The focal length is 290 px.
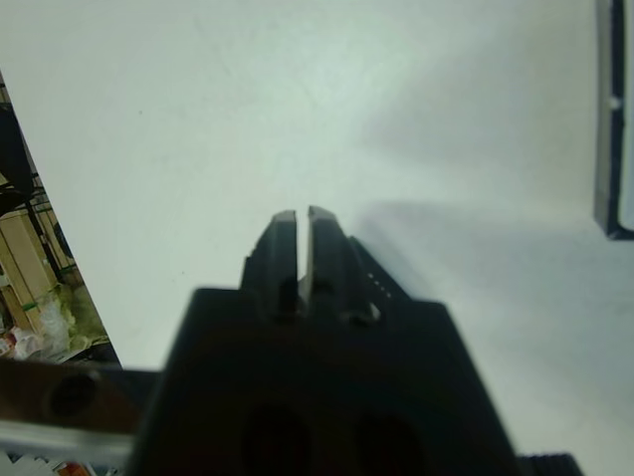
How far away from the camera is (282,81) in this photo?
145 mm

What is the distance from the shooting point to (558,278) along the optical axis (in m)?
0.116

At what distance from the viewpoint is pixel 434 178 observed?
0.414ft

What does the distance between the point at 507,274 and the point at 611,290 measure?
0.108ft

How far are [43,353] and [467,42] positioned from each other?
2556 millimetres

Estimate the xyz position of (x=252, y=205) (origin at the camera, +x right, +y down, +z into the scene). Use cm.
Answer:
(-4.2, -2.1, 18.7)

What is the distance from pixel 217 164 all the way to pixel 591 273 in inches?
7.58

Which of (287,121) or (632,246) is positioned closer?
(632,246)

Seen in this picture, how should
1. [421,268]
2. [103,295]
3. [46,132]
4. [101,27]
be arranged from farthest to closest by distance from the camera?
[103,295] → [46,132] → [101,27] → [421,268]

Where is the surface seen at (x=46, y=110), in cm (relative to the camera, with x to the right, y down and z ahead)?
(-29.1, -13.8, 29.5)

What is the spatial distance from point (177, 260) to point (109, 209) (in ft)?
0.359

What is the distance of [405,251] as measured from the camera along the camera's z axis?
144 millimetres

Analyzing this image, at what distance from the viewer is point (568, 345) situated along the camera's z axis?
0.123 meters

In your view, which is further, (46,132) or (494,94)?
(46,132)

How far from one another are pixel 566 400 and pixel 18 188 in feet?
7.592

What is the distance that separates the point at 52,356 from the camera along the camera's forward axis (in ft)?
5.694

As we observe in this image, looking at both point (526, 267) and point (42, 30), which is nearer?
point (526, 267)

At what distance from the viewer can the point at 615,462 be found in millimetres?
127

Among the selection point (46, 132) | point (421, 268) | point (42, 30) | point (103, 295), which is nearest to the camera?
point (421, 268)

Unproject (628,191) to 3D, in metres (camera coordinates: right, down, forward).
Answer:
(0.101, -0.015, 0.097)

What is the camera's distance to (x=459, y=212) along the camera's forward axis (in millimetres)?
126

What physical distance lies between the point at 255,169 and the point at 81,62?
7.79 inches

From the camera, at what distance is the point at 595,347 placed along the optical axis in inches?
4.65
